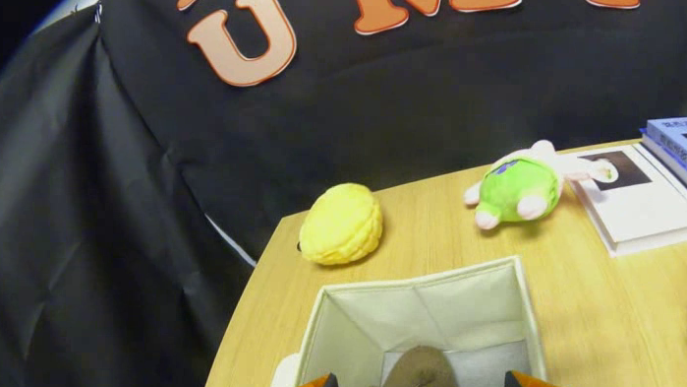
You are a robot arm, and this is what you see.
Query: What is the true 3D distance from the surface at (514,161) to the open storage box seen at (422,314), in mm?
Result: roughly 295 mm
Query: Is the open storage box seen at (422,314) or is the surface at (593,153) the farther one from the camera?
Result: That's the surface at (593,153).
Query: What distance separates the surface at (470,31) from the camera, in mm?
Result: 568 mm from the camera.
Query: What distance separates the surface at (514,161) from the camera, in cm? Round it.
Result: About 42 cm from the camera.
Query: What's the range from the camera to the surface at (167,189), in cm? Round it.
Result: I'd estimate 91 cm.
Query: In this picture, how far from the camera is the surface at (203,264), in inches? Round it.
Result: 38 in or so.
